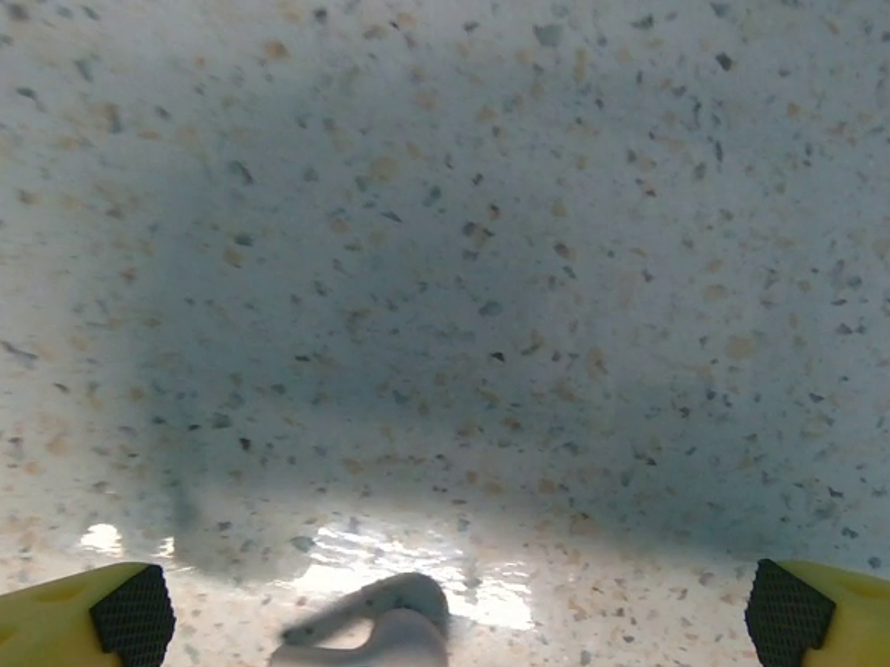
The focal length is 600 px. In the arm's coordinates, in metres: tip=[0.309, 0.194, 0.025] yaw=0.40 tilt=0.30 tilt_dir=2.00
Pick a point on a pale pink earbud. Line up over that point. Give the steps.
Pale pink earbud: at (378, 647)
Going straight down, the gripper lands at: (457, 549)
Gap right in the image ≈ -0.014 m
Gap up in the image ≈ -0.015 m
Image right, in the arm's axes = (cos(yaw), sin(yaw)) = (cos(0.40), sin(0.40)) = (0.921, 0.389)
Image up, in the arm's axes = (-sin(yaw), cos(yaw)) = (-0.389, 0.921)
Move = gap right × image right + gap up × image up = -0.014 × (0.921, 0.389) + (-0.015) × (-0.389, 0.921) = (-0.007, -0.019) m
Goal = tip + move = (0.309, 0.194) + (-0.007, -0.019) = (0.302, 0.175) m
Distance to move = √((-0.007)² + (-0.019)²) = 0.02025 m
Lined up before the move (within 0.02 m)? 0.02025 ≥ 0.02, so no
